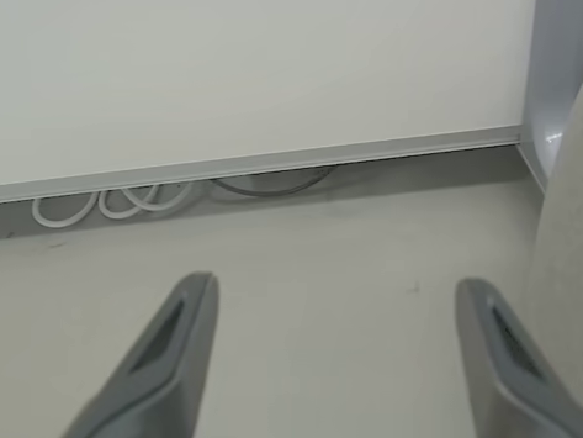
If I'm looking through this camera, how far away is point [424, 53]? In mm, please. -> Estimated at 515 millimetres.
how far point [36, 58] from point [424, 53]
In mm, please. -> Straight line: 321 millimetres.
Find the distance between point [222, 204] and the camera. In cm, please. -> Approximately 67.1 centimetres.
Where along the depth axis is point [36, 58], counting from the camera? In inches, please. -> Close to 20.5 inches.
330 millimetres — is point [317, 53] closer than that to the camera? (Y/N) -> N
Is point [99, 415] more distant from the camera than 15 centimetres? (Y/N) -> N
